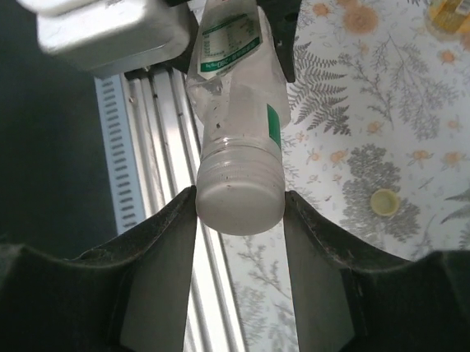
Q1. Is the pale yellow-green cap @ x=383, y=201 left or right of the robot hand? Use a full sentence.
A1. With respect to the fingers, the pale yellow-green cap @ x=383, y=201 is located on the right.

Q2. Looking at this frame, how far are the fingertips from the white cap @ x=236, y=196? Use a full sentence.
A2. The separation between the fingertips and the white cap @ x=236, y=196 measures 18 mm.

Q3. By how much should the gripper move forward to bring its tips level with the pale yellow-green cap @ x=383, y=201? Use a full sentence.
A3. The axial distance from the jaws to the pale yellow-green cap @ x=383, y=201 is 121 mm.

